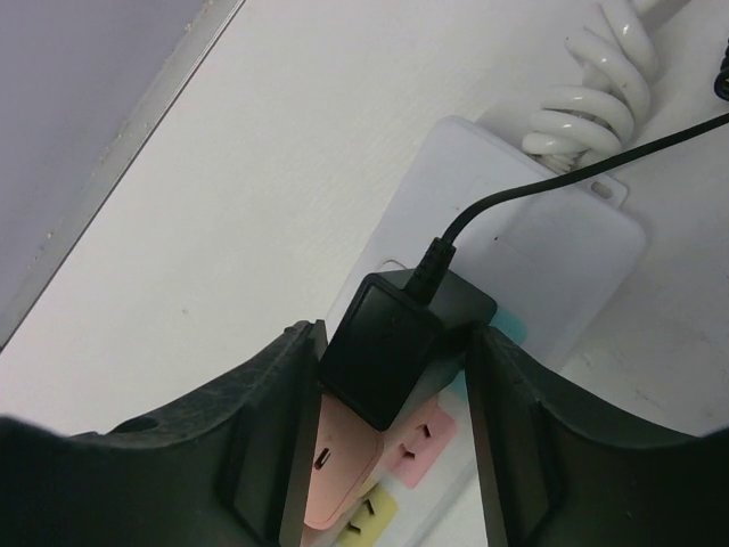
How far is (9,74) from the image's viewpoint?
26.3cm

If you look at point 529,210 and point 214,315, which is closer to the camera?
point 529,210

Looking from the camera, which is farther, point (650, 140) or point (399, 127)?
point (399, 127)

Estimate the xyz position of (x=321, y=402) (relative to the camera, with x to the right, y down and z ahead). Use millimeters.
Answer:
(-11, 35, 137)

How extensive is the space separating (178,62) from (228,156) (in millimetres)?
75

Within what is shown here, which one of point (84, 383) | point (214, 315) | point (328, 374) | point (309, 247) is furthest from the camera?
point (84, 383)

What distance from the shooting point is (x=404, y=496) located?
0.586 feet

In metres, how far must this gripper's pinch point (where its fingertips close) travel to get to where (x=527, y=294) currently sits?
0.05

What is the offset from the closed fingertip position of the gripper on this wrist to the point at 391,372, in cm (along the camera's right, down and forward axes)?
(-0.2, 0.7, -2.3)

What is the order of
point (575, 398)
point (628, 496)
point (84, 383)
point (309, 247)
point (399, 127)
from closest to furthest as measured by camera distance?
point (628, 496)
point (575, 398)
point (399, 127)
point (309, 247)
point (84, 383)

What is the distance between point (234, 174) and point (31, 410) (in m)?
0.26

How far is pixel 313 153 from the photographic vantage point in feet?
0.76

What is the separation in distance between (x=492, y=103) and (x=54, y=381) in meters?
0.34

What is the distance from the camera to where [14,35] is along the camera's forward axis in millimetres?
248

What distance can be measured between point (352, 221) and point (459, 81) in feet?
0.24

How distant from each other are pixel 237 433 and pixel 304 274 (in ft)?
0.54

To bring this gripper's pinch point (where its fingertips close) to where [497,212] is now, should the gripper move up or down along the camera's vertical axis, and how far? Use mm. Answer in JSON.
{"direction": "up", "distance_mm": 38}

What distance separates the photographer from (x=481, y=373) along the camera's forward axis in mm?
120

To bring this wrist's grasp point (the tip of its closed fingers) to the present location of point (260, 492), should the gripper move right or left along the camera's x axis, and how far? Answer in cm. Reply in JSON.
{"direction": "left", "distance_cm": 2.7}

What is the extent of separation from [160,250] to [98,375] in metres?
0.10

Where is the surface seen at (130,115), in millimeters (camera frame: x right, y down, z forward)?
(-144, -97, 316)

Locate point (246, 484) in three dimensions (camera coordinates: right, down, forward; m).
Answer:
(-0.018, 0.033, 0.078)

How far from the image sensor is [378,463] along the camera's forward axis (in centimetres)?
15.1

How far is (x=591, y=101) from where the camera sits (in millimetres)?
150

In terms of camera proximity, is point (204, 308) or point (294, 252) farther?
point (204, 308)

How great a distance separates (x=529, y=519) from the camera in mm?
77

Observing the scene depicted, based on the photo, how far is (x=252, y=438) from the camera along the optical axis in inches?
3.15
